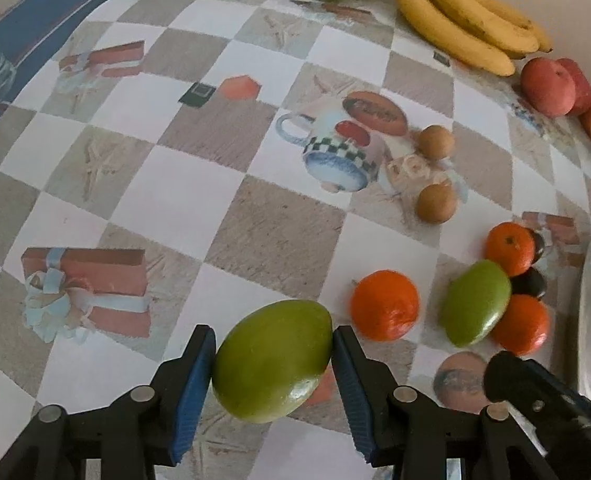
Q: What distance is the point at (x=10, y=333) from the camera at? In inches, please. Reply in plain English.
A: From the lens, the point at (x=10, y=333) is about 5in away.
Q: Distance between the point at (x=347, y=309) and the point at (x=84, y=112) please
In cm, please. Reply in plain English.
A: The point at (x=347, y=309) and the point at (x=84, y=112) are 23cm apart.
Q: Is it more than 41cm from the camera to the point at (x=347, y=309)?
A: Nope
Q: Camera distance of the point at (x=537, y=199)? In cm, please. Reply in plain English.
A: The distance from the camera to the point at (x=537, y=199) is 23cm.
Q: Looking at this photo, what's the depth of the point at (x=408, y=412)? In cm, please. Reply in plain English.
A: The point at (x=408, y=412) has a depth from the camera of 7cm.
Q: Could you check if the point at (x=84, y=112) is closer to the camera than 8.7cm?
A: Nope
